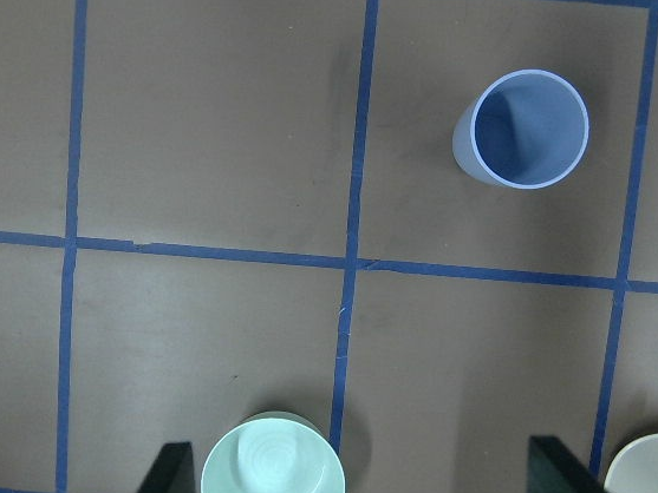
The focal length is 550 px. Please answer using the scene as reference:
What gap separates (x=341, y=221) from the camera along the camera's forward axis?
47.2cm

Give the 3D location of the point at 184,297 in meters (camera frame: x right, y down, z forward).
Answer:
(-0.126, 0.045, 0.476)

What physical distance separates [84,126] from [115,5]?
0.338ft

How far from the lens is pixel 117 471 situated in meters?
0.491

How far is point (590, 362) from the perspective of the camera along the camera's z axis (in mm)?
487

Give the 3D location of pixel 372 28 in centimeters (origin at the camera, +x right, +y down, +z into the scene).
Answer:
(3.6, -18.0, 45.6)

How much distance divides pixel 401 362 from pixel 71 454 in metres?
0.310

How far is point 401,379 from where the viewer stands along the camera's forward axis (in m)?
0.486

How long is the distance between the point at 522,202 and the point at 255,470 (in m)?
0.333

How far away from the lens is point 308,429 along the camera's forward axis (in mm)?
442

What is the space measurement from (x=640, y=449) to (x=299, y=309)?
12.59 inches

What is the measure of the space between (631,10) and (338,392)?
405 millimetres

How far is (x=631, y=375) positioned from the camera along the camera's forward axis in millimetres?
489

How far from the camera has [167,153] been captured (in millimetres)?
464

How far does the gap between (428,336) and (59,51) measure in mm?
396

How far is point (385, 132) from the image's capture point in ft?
1.526

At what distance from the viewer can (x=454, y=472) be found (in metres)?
0.495

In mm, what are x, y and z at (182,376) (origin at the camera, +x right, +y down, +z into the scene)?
(-130, 116, 483)
